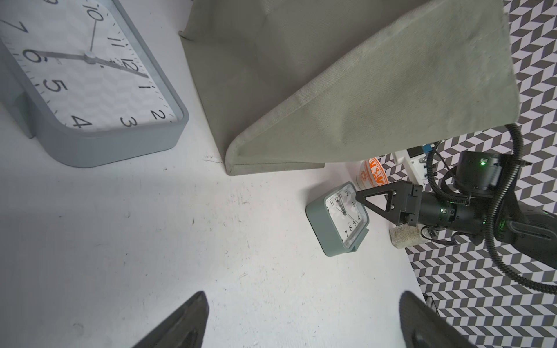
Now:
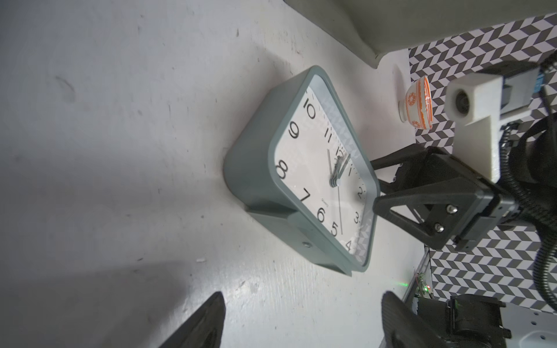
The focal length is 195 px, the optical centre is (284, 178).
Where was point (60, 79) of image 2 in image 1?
[64, 315]
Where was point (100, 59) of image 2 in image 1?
[88, 288]
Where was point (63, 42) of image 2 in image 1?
[67, 290]
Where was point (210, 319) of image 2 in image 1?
on the gripper
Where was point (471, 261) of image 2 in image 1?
[475, 303]
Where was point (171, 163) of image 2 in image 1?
[135, 336]
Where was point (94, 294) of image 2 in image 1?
out of view
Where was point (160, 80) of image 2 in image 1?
[128, 278]
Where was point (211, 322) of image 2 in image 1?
on the gripper
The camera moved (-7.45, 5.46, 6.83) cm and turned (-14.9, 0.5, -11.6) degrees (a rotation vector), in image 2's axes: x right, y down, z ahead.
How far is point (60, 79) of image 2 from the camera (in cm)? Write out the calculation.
Match in image 1: (64, 315)
Lens distortion: small, but non-square pixels can throw off triangulation
Estimated depth ≈ 7.5 cm
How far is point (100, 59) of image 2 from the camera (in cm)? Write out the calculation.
Match in image 1: (88, 288)
Lens distortion: small, but non-square pixels can throw off triangulation
Estimated depth ≈ 8.4 cm
